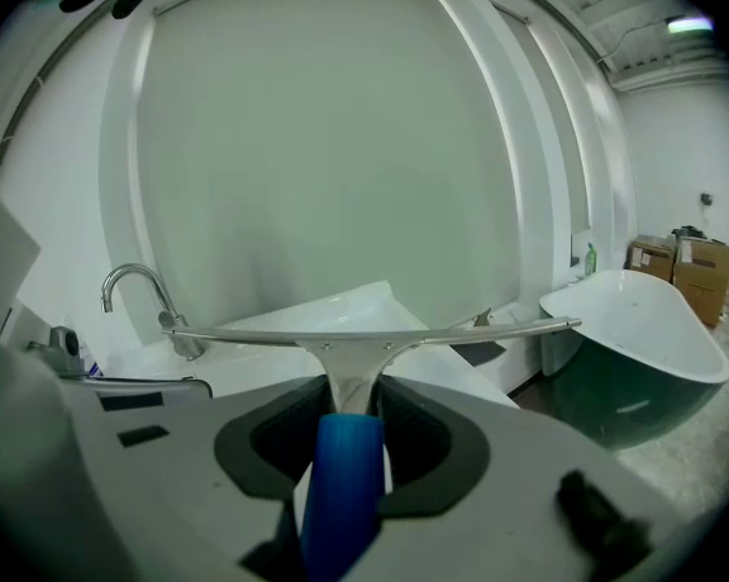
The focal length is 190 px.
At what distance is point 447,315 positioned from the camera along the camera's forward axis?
83.0 cm

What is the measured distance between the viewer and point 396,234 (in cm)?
67.1

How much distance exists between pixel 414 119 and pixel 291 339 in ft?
2.746

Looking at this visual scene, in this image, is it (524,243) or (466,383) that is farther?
(524,243)

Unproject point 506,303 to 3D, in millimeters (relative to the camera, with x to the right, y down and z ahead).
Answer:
(774, 71, 918)

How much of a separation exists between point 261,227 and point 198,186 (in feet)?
0.925

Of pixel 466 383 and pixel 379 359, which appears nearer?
pixel 379 359

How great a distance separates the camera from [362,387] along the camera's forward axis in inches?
3.81

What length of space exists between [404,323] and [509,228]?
0.838m

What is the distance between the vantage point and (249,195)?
51.9 cm

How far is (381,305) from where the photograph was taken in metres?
0.459

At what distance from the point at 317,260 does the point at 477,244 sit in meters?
0.680

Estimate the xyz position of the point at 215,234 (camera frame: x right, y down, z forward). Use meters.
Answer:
(-0.502, -0.188, 0.526)

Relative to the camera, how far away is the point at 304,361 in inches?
13.64

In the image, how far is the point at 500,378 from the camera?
2.503 ft

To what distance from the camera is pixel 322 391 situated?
9.5 cm

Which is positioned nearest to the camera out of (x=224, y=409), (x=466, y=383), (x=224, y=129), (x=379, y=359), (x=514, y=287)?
(x=224, y=409)
